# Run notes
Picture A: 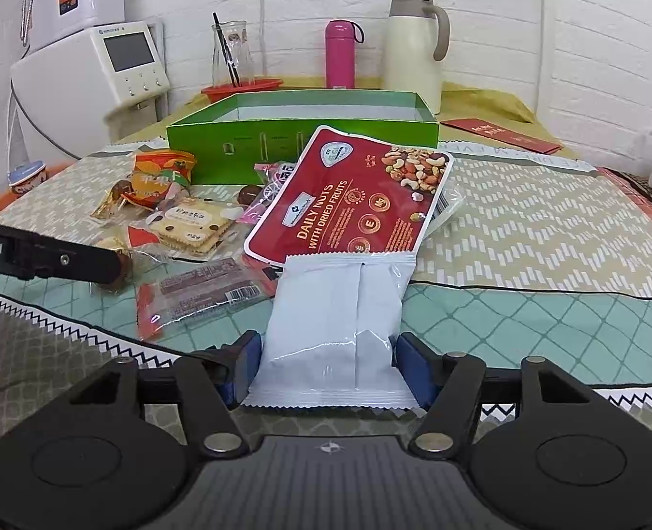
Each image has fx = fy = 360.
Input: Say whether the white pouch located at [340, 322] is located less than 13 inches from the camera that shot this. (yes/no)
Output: yes
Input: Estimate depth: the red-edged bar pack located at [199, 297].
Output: 8.1 inches
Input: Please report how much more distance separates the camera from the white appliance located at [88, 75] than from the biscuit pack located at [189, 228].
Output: 13.6 inches
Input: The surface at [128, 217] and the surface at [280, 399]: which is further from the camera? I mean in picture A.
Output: the surface at [128, 217]
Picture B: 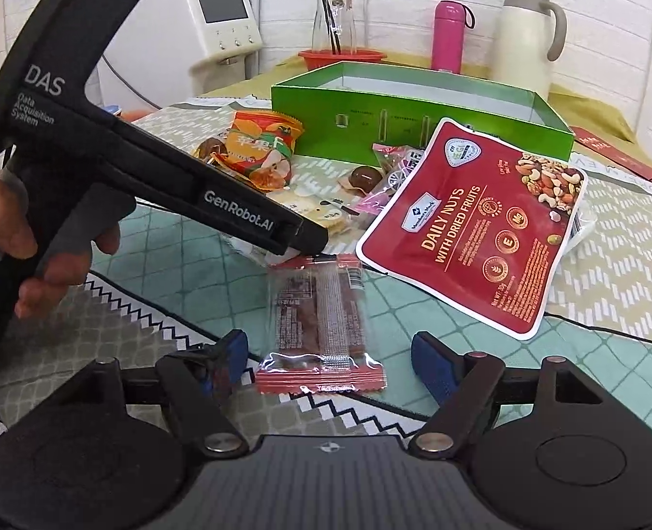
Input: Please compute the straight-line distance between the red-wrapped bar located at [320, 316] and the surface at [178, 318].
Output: 3.0 inches
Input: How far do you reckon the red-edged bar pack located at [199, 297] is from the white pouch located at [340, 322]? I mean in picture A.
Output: 4.1 inches
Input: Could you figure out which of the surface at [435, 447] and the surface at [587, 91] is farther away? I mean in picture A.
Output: the surface at [587, 91]
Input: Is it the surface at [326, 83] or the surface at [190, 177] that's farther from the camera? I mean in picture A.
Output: the surface at [326, 83]
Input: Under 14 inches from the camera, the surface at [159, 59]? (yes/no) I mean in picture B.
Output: no
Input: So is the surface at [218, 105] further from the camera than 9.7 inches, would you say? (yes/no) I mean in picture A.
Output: yes
